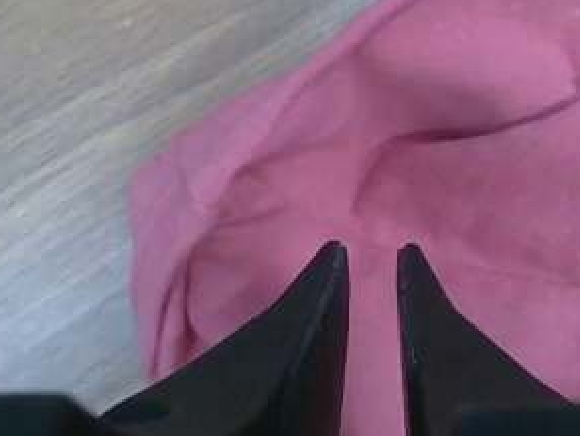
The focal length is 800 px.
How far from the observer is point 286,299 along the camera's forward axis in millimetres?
115

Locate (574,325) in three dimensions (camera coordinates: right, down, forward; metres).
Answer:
(0.065, 0.025, 0.175)

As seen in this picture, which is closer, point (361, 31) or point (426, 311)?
point (426, 311)

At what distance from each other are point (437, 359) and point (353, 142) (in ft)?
0.353

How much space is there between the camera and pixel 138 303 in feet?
0.601

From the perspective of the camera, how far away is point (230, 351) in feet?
0.315

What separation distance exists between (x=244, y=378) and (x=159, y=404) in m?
0.011

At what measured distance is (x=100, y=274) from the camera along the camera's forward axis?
205 mm

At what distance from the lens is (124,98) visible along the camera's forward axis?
203 mm

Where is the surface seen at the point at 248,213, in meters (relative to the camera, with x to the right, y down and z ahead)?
(-0.010, -0.001, 0.198)

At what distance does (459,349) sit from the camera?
92mm

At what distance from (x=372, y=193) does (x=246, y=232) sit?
32 mm

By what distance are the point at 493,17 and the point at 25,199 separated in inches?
4.75

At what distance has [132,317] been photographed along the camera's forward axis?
206 mm

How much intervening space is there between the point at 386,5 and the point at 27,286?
11.2cm

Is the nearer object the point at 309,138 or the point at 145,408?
the point at 145,408

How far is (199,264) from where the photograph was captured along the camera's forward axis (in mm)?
195

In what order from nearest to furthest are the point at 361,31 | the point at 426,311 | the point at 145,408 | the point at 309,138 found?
the point at 145,408 → the point at 426,311 → the point at 361,31 → the point at 309,138

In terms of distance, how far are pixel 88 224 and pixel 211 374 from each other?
12.4 cm

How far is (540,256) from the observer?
0.179 metres

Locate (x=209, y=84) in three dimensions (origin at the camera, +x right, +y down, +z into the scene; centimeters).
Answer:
(-2.0, -3.4, 20.4)

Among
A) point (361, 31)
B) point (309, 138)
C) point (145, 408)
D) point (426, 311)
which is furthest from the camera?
point (309, 138)

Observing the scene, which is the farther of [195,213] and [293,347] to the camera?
[195,213]
